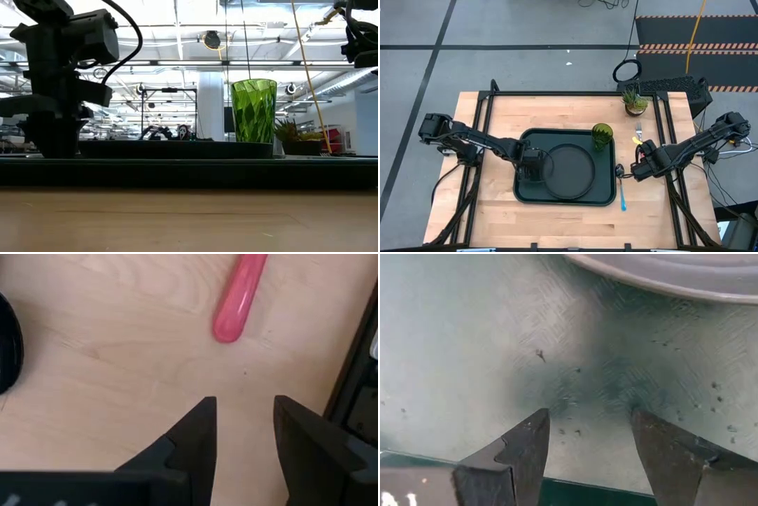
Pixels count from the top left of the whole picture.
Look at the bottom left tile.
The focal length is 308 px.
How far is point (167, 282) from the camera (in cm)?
17.9
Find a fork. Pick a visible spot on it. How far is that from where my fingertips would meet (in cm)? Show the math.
Where the fingertips would meet: pixel (243, 406), depth ~ 10.9 cm
Fork: pixel (248, 267), depth ~ 17.9 cm
Ahead = object depth - fingertip depth = 17.9 - 10.9 = 7.0 cm
Right of the fingertips ~ 1.0 cm
Down from the fingertips ~ -6.9 cm
Distance = sqrt(ahead**2 + right**2 + down**2) = sqrt(7.0**2 + 1.0**2 + (-6.9)**2) = 9.9 cm
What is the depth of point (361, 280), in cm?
20.0
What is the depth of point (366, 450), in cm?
6.6
